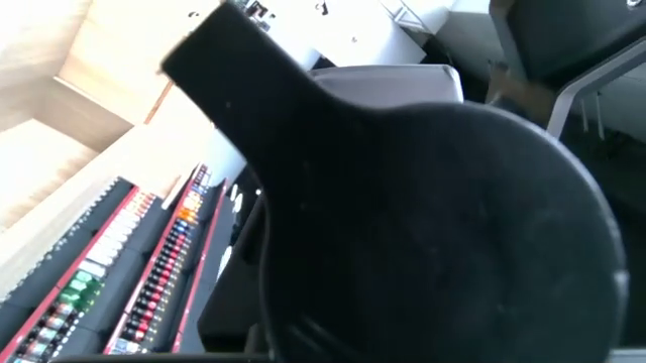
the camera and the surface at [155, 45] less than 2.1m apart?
yep
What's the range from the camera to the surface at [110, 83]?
0.964m
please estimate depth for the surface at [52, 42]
0.813m
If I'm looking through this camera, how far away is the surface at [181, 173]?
1.140m
